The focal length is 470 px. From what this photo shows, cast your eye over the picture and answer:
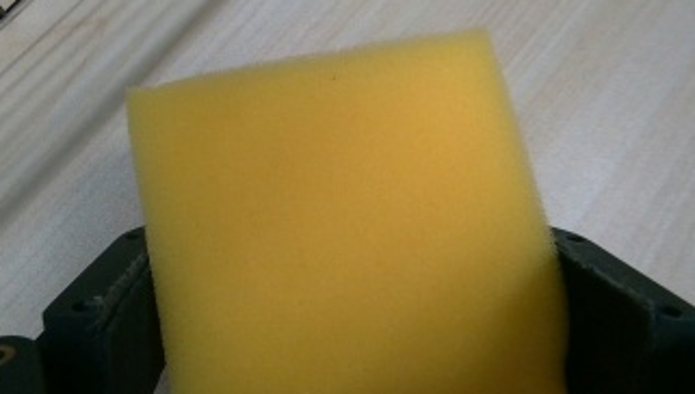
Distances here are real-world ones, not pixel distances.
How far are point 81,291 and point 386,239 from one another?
48 millimetres

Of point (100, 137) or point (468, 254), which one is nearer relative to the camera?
point (468, 254)

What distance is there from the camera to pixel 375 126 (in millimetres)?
82

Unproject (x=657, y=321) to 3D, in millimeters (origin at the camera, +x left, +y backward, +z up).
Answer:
(-42, -67, -17)

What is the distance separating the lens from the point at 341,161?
0.08 meters

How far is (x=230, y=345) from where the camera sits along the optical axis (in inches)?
2.84

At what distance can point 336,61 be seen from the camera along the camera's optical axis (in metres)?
0.08

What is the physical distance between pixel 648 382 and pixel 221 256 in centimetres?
6.5

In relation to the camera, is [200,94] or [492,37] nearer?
[200,94]

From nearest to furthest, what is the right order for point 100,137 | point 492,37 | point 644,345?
point 644,345, point 100,137, point 492,37

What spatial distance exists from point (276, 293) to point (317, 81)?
3.7 cm

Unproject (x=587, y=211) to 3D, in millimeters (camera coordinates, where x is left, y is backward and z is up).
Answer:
(-64, -133, -4)

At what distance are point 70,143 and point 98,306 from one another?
0.07 m

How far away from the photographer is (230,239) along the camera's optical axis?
2.94 inches

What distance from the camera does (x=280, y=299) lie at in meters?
0.07

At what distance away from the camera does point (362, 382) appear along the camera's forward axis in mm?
73

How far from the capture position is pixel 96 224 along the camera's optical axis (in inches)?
4.27

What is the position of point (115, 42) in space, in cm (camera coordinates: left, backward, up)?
(6.1, -11.9, 4.1)

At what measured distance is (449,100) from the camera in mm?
85

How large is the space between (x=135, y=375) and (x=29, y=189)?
6.6 cm

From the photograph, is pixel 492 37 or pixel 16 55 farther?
pixel 492 37

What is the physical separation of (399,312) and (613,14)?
12.3 centimetres

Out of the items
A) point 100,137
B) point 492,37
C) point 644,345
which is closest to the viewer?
point 644,345
